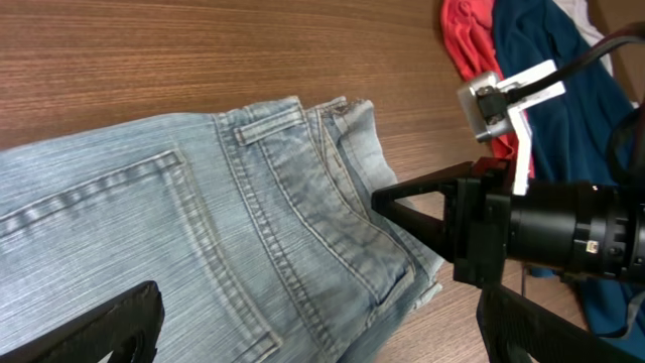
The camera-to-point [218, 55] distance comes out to 0.262 m.
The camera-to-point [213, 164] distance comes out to 0.243 m.
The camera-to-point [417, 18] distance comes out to 0.376 m.
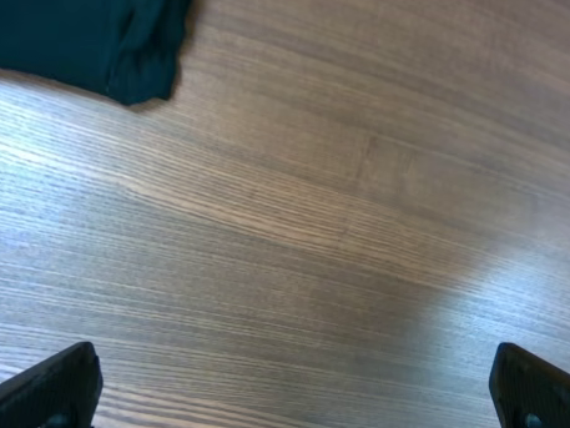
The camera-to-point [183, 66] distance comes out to 0.285 m.
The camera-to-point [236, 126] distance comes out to 0.291 m.
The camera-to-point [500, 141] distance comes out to 0.342 m.
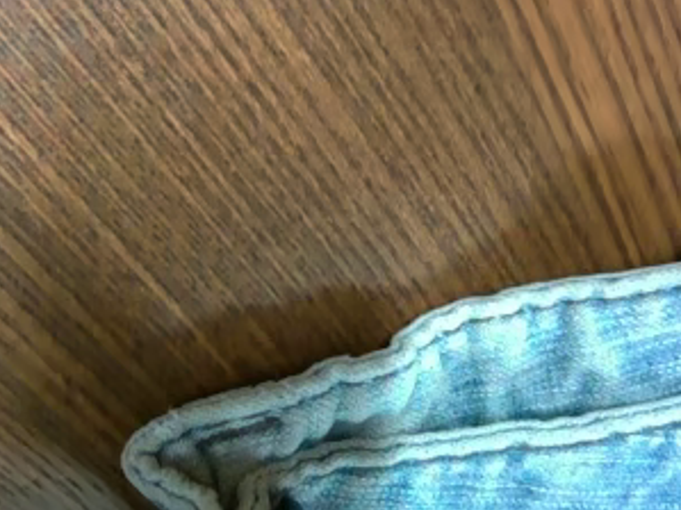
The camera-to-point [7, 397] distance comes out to 0.083 m.
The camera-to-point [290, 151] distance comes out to 0.091 m.
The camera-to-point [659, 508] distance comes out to 0.128 m.
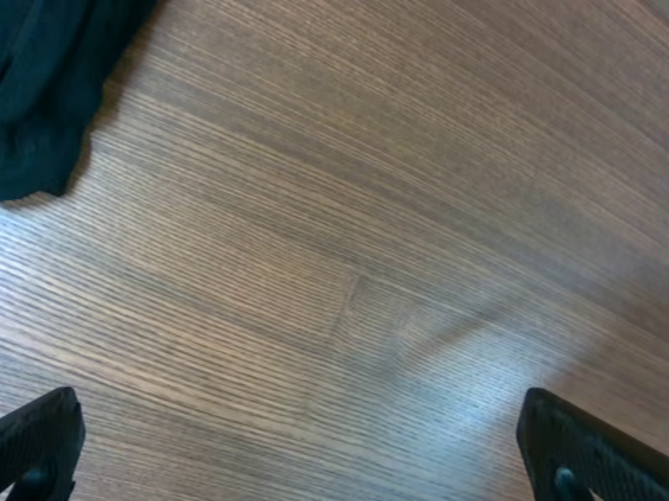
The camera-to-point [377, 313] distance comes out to 0.253 m.
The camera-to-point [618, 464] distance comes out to 0.070 m.
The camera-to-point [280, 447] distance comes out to 0.228 m.
